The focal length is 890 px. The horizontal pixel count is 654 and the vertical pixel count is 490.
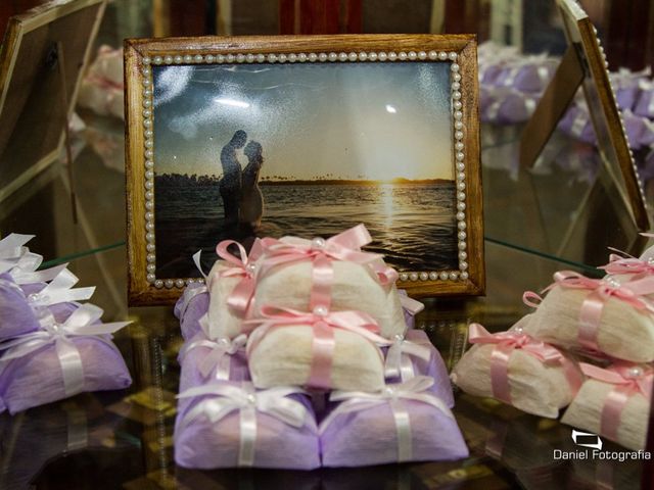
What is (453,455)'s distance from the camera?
0.54 meters

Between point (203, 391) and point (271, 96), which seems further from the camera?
point (271, 96)

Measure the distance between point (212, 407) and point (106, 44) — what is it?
75cm

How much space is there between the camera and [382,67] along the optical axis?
2.58 feet

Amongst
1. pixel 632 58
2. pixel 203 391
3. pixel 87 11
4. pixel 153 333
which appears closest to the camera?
pixel 203 391

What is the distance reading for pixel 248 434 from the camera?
519 millimetres

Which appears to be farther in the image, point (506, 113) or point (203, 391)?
point (506, 113)

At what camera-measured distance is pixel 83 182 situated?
105cm

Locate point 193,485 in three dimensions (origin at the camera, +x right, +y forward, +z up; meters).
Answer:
(-0.08, 0.52, -0.14)

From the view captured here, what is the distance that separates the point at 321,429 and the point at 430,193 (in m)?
0.30

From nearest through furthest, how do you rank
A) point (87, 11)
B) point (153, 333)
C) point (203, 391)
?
point (203, 391) < point (153, 333) < point (87, 11)

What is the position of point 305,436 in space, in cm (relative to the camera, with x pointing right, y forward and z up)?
(-1, 53, -11)

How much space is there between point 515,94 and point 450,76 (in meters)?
0.52

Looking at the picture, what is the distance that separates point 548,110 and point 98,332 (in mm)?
677

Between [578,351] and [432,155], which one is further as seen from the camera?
[432,155]

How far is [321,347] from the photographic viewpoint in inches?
21.3

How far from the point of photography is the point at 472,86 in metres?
0.79

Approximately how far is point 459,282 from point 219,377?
29 cm

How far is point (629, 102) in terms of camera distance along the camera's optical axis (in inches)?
46.1

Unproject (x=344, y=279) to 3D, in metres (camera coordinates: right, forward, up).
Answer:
(0.01, 0.57, -0.02)

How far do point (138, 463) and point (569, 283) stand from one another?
307mm

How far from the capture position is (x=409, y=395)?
1.80 feet

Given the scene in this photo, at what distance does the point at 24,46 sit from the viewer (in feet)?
2.64
